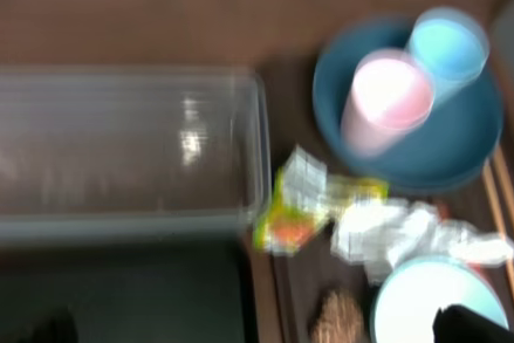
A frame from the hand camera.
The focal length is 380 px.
L/R of the dark-blue plate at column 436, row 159 w.r.t. gripper:
right
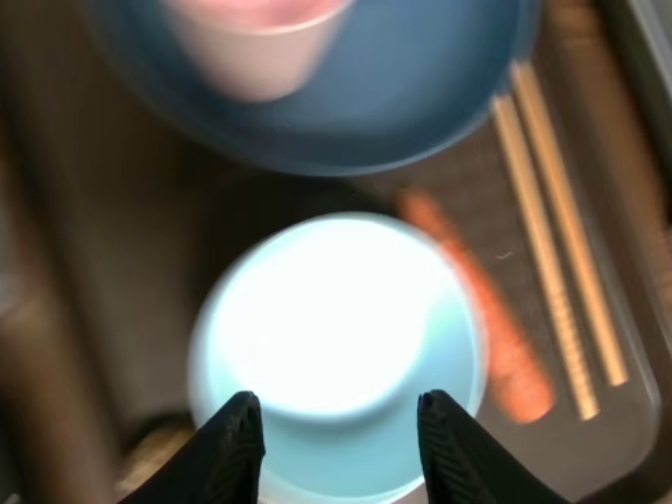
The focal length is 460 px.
L/R of the dark-blue plate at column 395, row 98 w.r.t. gripper:
right
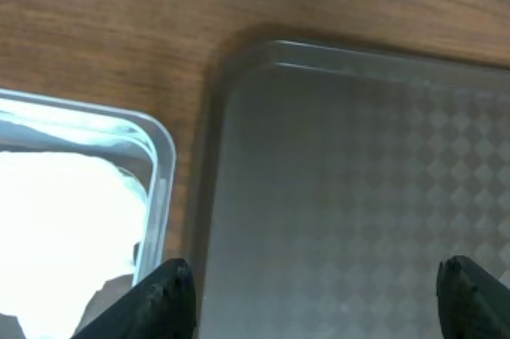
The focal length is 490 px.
L/R of the brown tray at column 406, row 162 w.r.t. gripper:
right
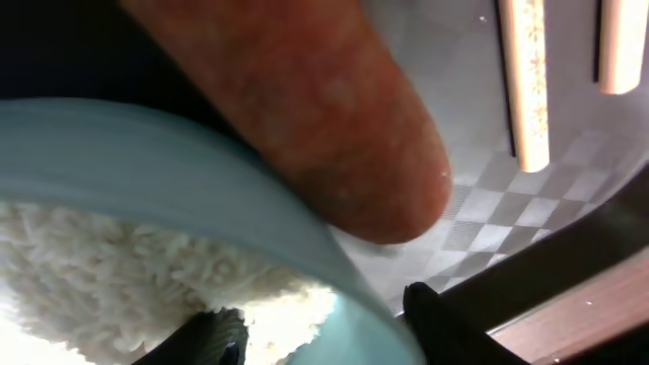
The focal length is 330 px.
L/R of the white rice w.r.t. gripper:
left
